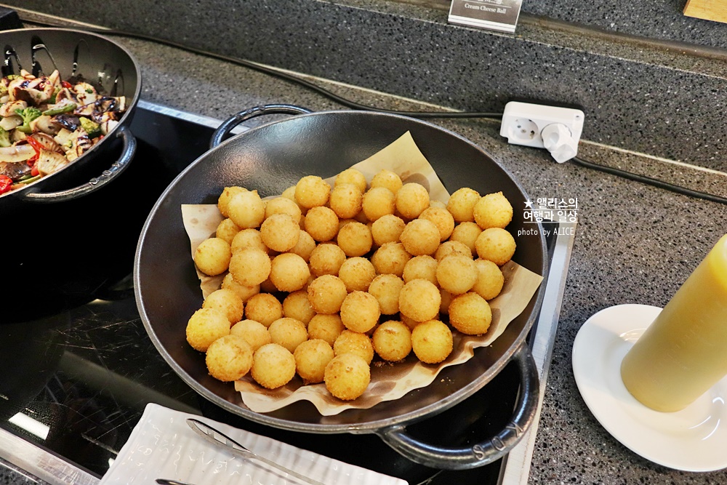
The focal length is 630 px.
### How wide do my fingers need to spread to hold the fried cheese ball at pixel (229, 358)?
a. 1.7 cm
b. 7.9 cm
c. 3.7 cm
c

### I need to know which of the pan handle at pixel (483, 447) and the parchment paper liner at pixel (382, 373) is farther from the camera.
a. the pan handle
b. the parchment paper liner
b

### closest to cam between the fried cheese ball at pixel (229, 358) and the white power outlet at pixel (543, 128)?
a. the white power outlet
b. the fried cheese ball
b

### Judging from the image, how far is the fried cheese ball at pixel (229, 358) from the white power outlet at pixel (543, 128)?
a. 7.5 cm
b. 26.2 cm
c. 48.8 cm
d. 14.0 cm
c

